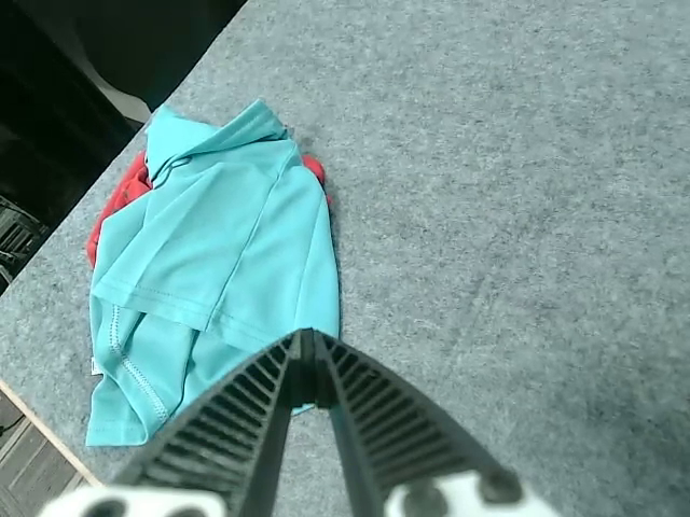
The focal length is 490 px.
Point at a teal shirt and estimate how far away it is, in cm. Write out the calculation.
Position in the image: (216, 259)
Edges: (92, 274), (337, 274)
Apparent size = 337 - 92 = 245 px
Actual size: about 17.4 cm
Distance = focal length * actual size / apparent size = 490 * 17.4 / 245 = 34.8 cm
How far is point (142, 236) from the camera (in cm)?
34.0
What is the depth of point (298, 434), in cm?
30.5
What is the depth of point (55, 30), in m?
0.821
